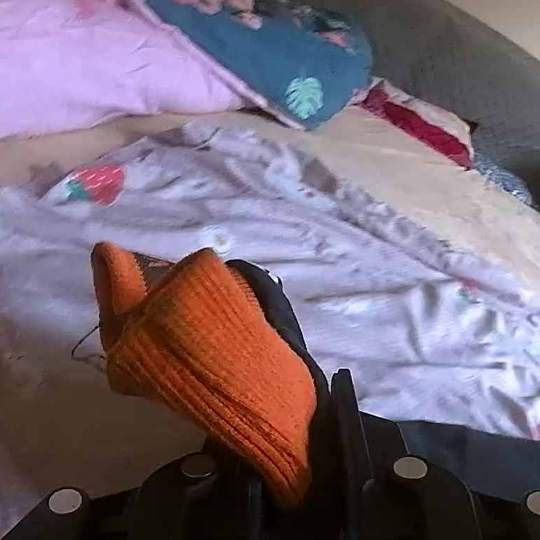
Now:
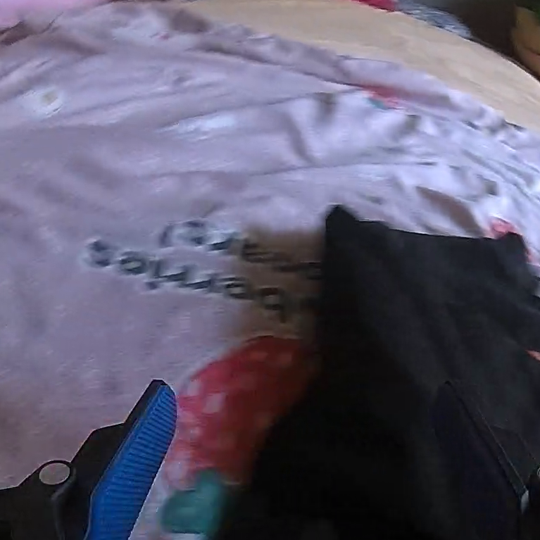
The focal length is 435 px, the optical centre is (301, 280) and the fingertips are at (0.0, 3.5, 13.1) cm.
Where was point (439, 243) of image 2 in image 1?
[502, 442]
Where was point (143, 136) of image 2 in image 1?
[307, 311]
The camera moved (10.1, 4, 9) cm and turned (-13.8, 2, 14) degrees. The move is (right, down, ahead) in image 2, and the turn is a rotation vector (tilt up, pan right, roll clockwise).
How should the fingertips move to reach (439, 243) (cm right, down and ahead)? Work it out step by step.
Same point in image 1: (502, 442)
Lens distortion: too large to triangulate
Estimated depth ≈ 28.7 cm
Right of the camera ≈ 9.4 cm
Down from the camera ≈ -2.6 cm
Offset = (right, down, depth) − fingertips = (9.4, -2.6, 28.7) − (0.0, 3.5, 13.1) = (9.4, -6.1, 15.6) cm
Between the fingers? no
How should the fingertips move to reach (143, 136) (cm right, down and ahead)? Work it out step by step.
Same point in image 1: (307, 311)
Lens distortion: too large to triangulate
Estimated depth ≈ 29.2 cm
Right of the camera ≈ -11.6 cm
Down from the camera ≈ -10.6 cm
Offset = (right, down, depth) − fingertips = (-11.6, -10.6, 29.2) − (0.0, 3.5, 13.1) = (-11.6, -14.1, 16.1) cm
Between the fingers? no
